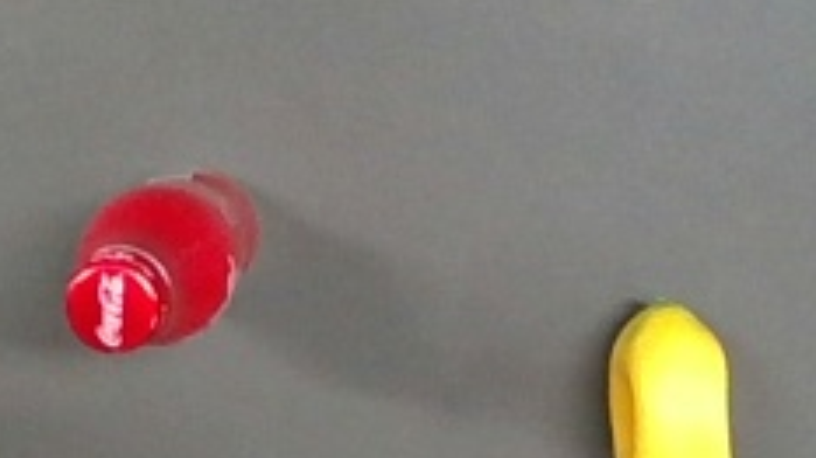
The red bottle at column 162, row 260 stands 0.183 metres high.
